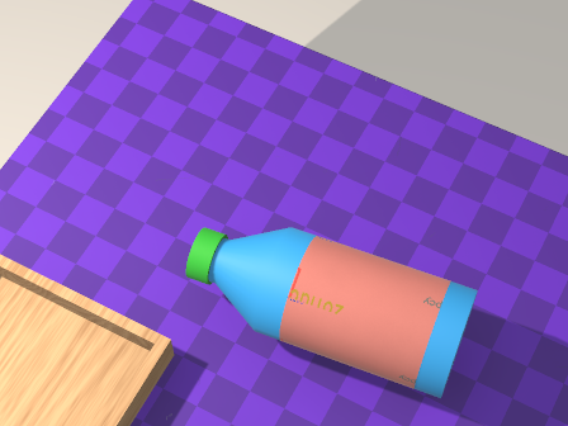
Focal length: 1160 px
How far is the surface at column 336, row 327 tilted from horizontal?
around 51 deg

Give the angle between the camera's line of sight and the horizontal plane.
around 59 deg

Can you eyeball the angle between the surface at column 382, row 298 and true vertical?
around 82 deg

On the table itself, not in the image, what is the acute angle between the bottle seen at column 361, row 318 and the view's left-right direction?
around 21 deg

